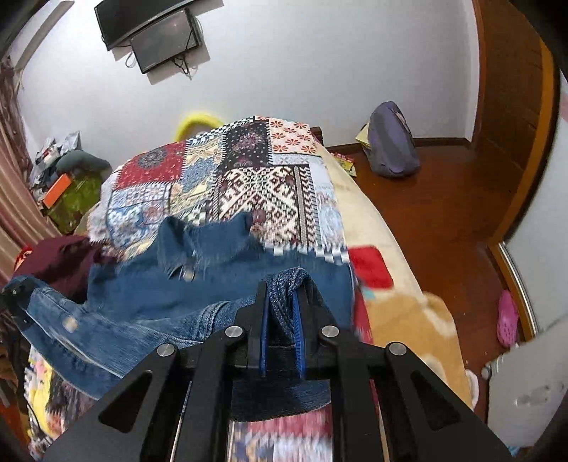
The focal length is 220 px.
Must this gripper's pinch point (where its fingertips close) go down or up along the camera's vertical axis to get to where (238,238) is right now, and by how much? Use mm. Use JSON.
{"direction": "up", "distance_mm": 33}

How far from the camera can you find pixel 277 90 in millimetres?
1085

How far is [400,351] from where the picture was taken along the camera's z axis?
60mm

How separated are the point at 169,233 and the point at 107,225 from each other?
13.84 inches

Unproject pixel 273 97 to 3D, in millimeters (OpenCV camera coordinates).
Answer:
(-15, -825, 1121)

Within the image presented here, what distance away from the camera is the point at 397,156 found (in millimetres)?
1056

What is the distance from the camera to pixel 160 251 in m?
0.339

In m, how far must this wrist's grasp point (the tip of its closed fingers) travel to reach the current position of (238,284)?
0.178

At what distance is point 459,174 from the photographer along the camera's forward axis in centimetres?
104.5

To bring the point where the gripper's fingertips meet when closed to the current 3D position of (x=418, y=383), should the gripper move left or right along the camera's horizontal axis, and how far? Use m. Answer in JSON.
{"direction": "right", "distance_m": 0.044}

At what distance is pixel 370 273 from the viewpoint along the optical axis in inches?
13.28

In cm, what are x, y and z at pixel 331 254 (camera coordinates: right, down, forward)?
(9.6, 3.3, 37.2)

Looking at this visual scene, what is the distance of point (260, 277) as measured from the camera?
29.8cm

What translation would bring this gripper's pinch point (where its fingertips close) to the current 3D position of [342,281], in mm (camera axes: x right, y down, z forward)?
(81, 19, 129)

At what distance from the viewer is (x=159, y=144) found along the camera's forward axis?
128.4 centimetres

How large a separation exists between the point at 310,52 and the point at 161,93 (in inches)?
36.16

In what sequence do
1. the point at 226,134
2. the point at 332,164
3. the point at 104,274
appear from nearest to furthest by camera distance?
the point at 104,274 < the point at 332,164 < the point at 226,134

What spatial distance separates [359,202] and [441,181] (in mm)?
1069

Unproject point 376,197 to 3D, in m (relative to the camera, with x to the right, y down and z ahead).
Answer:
(0.535, -0.207, 1.074)

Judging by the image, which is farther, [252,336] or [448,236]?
[448,236]

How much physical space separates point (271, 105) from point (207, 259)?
3.836 feet

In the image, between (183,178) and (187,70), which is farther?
(187,70)

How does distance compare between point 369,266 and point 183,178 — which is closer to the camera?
point 369,266

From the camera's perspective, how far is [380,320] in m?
0.247

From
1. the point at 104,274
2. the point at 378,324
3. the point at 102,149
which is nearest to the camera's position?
the point at 378,324

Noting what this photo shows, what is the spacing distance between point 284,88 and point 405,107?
83.1cm

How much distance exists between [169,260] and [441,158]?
1710 millimetres
